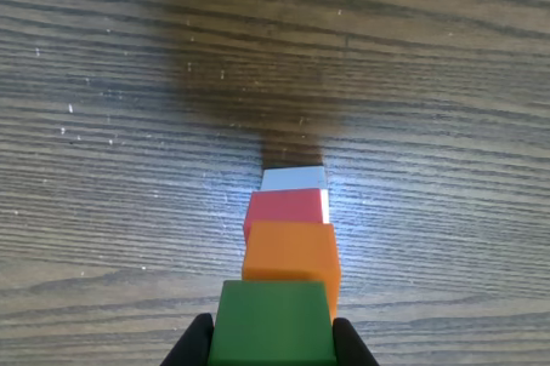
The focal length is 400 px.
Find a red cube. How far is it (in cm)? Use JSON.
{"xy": [284, 210], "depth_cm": 13.4}
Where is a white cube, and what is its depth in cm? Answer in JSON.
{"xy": [293, 181], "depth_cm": 16.1}
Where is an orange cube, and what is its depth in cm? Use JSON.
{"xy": [293, 255], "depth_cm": 10.8}
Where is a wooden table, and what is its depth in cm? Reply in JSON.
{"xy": [37, 177], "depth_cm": 18.0}
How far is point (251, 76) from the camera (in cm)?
15.7
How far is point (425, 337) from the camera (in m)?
0.213
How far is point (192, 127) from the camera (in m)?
0.167
